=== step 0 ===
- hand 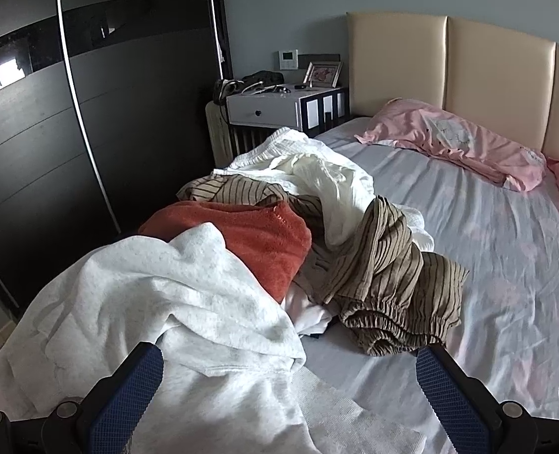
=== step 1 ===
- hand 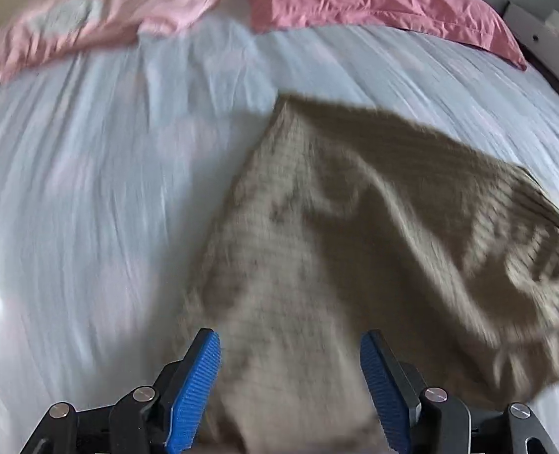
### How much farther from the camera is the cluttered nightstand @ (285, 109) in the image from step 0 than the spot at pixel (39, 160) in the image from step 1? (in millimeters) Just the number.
929

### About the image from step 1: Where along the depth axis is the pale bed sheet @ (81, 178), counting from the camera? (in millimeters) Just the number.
269

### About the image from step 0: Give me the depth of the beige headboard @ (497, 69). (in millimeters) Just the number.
828

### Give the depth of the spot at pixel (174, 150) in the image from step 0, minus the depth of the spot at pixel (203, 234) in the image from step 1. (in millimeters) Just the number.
1354

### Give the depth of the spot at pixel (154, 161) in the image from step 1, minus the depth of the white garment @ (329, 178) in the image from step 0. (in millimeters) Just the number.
-214

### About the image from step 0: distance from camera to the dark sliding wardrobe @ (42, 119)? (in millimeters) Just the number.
970

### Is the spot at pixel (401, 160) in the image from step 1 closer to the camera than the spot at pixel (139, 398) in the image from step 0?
No.

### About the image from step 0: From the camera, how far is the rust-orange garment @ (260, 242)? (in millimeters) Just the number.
367

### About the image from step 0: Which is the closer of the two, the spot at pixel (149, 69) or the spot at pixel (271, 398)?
spot at pixel (271, 398)

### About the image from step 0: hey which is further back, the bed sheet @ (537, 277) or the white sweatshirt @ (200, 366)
bed sheet

